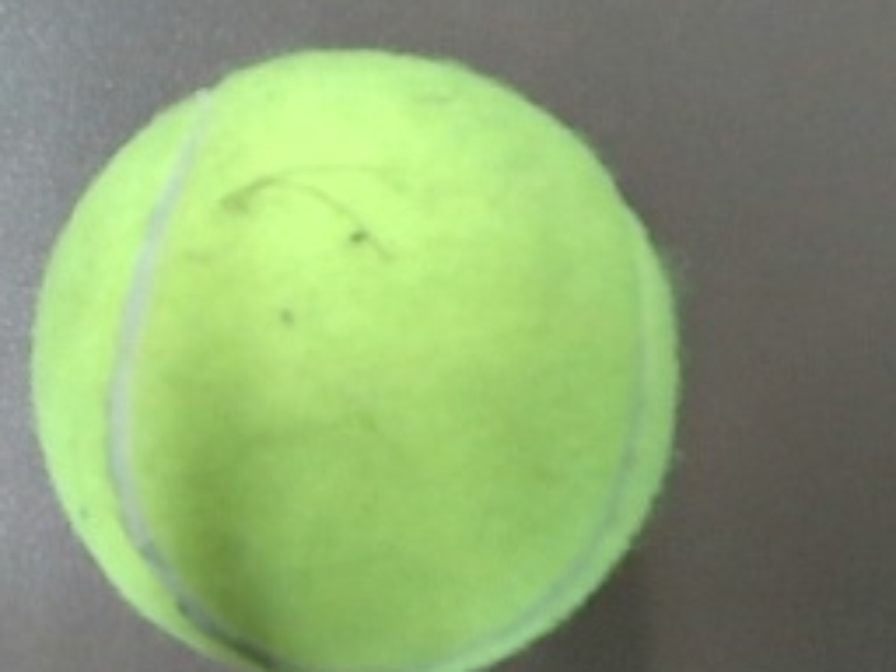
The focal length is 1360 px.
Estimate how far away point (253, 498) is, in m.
0.121
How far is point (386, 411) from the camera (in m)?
0.120
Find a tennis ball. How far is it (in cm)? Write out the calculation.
Position in the image: (358, 348)
Edge pixels: (33, 371), (677, 371)
Apparent size = 677 - 33 = 644 px
Real size ~ 6.2 cm
Depth = focal length * real size / apparent size = 1360 * 6.2 / 644 = 13.1 cm
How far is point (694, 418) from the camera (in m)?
0.170
